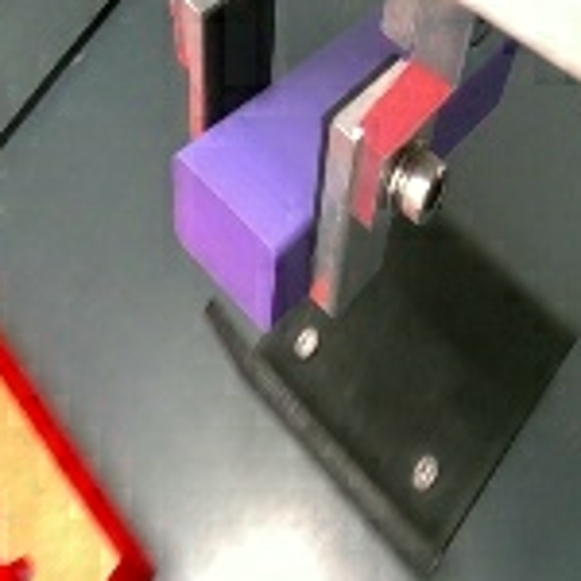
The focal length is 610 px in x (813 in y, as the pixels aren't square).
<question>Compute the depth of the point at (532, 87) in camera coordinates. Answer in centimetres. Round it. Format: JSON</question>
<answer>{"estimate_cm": 35}</answer>
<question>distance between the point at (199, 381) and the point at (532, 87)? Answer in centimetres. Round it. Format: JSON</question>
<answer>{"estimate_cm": 22}</answer>
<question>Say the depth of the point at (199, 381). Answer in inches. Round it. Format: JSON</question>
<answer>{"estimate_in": 13}</answer>
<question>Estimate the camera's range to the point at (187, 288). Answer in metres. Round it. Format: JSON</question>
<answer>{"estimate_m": 0.35}</answer>
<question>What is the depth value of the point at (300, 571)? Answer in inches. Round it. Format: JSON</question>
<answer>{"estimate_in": 12}</answer>
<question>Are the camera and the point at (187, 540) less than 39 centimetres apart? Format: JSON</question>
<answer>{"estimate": true}</answer>
